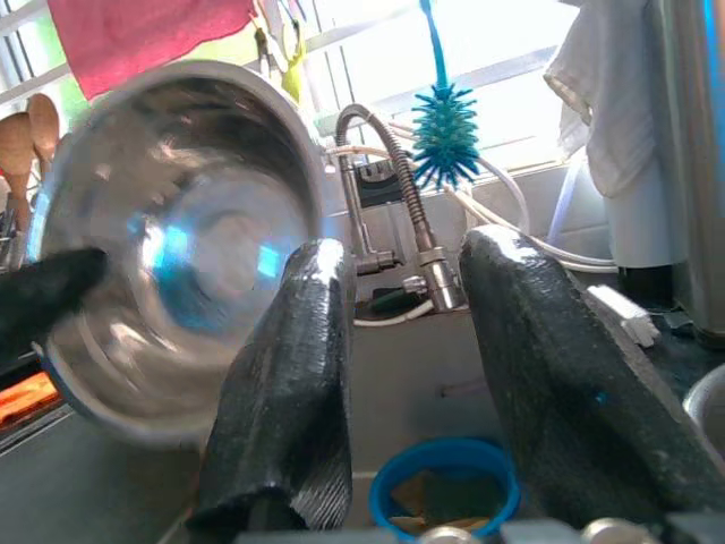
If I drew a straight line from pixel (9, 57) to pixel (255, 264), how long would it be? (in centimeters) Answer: 86 cm or so.
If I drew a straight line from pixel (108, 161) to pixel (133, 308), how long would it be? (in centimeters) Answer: 7 cm or so.
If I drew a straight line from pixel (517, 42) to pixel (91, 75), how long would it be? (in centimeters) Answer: 62 cm or so.
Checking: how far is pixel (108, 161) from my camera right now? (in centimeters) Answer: Its depth is about 20 cm.
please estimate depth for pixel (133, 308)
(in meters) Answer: Estimated at 0.20 m.
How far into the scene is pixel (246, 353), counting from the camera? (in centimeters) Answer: Roughly 6 cm.
